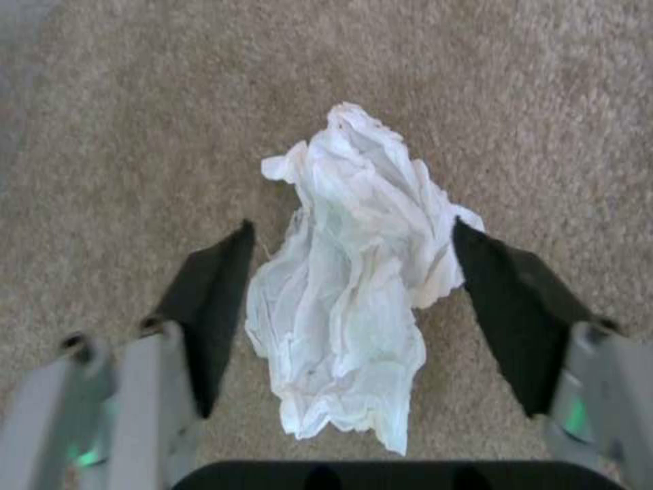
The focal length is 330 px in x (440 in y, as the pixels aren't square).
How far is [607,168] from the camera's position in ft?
0.434

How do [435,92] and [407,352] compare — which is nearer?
[407,352]

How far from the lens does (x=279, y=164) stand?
16.1 centimetres

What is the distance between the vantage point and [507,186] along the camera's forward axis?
141mm

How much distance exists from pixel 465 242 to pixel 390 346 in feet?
0.125

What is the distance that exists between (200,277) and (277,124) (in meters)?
0.096

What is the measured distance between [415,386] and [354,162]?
7.8 cm

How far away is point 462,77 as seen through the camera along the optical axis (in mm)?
149

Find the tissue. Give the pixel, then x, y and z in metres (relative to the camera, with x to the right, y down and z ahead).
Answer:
(354,271), at (0.011, 0.008, 0.134)

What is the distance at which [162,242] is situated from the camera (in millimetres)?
184

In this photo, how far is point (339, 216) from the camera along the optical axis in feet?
0.457

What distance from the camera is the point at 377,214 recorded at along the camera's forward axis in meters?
0.134

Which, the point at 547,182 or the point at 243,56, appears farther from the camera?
the point at 243,56

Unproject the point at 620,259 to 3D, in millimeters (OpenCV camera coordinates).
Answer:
(114, 5, 129)

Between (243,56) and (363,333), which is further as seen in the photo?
(243,56)

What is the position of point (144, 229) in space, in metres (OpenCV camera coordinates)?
(-0.104, -0.007, 0.188)

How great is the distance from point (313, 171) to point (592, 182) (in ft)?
0.370

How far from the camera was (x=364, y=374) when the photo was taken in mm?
125
